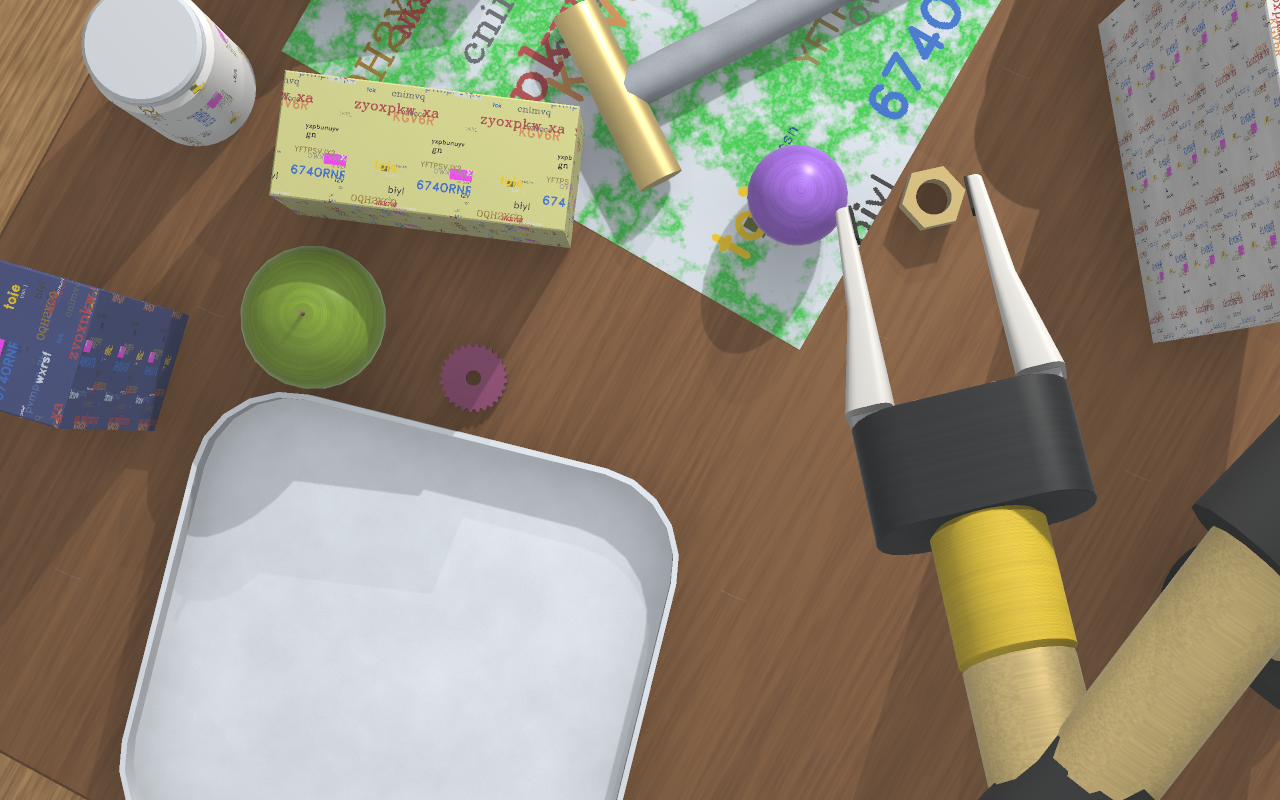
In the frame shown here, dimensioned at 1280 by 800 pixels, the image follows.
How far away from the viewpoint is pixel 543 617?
1.222 m

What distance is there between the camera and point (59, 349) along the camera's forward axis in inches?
40.33

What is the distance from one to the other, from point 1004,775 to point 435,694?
44.5 centimetres

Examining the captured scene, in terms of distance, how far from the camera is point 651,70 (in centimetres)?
120.5

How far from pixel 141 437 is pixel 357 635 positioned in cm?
17.0

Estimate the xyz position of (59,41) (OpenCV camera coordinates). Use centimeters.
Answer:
(-59.1, -36.5, 216.1)

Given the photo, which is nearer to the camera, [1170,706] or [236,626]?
[1170,706]

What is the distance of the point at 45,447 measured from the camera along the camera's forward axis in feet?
4.025

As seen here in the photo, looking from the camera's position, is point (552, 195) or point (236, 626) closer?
point (552, 195)

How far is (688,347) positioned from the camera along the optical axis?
1228 mm

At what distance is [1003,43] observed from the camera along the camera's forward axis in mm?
1231

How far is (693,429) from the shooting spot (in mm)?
1227

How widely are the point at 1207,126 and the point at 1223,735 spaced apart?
377mm

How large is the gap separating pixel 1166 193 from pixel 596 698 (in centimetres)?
42.6

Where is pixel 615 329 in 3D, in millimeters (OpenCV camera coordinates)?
(-14, -41, 1228)

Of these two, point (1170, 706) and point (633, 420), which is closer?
point (1170, 706)

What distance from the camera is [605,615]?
122.2 cm
